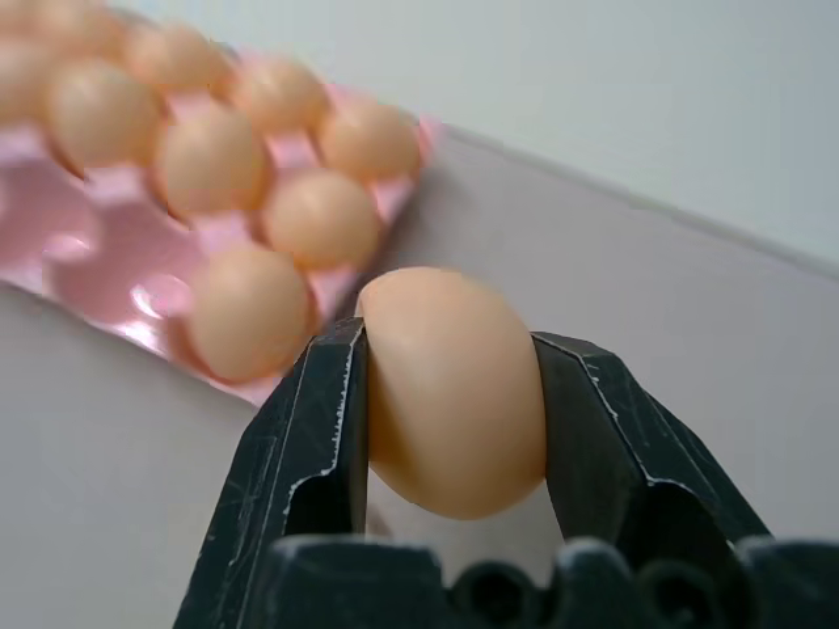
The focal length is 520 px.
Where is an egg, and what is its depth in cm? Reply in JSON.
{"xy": [451, 387], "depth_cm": 8.4}
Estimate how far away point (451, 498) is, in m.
0.09
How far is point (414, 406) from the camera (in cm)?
8.4
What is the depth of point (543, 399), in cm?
9.0
